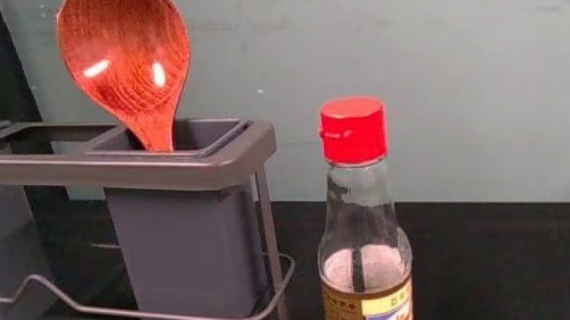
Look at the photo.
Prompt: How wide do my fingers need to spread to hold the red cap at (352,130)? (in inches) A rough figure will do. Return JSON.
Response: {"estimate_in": 1}

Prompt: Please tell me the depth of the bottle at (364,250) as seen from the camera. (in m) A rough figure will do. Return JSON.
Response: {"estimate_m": 0.25}

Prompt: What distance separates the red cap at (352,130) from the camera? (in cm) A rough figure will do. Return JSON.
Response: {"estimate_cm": 22}

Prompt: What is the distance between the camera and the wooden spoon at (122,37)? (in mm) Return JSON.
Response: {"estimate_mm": 257}

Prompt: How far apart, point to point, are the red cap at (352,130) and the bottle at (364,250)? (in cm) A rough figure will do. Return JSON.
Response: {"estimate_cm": 6}

